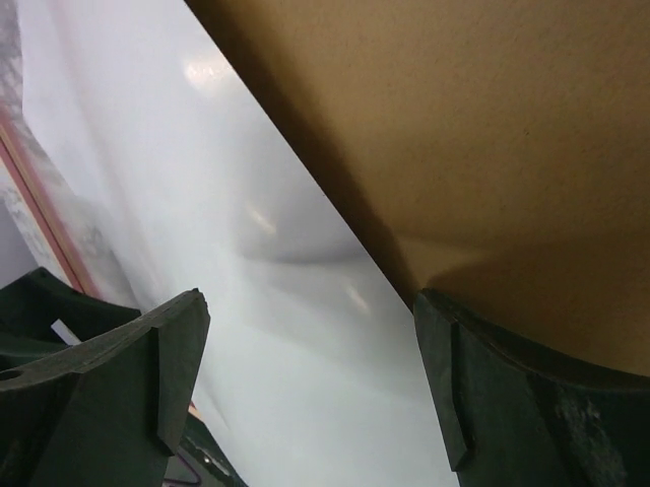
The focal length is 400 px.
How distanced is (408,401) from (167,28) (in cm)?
19.9

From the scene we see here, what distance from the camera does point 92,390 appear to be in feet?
0.25

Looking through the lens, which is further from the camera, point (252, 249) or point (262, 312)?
point (262, 312)

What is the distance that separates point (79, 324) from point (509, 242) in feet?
1.26

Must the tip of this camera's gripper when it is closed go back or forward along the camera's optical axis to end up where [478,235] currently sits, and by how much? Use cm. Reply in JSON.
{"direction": "back", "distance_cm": 2.3}

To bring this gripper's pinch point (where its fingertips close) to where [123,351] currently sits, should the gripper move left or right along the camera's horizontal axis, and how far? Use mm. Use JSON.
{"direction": "left", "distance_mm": 39}

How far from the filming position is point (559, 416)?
0.190ft

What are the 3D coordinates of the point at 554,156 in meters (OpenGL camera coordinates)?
(0.059, 0.023, -0.102)

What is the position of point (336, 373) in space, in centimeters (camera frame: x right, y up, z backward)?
(0.5, -6.8, -21.1)

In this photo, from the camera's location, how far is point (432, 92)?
0.12 m

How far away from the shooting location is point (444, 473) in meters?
0.19

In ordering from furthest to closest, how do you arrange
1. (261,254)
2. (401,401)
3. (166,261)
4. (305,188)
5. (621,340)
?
1. (166,261)
2. (261,254)
3. (401,401)
4. (305,188)
5. (621,340)

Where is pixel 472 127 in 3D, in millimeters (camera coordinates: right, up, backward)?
(41, 33, -112)

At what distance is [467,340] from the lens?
0.10 m

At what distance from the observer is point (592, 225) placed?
0.339ft

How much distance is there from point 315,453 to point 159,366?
0.21 m

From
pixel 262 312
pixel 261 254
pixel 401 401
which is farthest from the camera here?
pixel 262 312

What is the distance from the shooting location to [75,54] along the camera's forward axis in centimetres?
24.5

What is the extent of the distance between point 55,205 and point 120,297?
12.5cm

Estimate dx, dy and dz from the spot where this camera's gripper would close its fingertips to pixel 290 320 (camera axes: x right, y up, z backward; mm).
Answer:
(-14, -21, -67)

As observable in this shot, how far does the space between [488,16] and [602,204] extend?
5.5 cm

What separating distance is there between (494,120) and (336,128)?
55 mm

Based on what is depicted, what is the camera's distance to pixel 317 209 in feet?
0.53

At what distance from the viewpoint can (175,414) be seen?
11.5 centimetres

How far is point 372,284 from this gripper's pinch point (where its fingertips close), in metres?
0.03

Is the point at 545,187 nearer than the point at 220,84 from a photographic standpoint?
Yes

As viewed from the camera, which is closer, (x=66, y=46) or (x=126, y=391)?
(x=126, y=391)
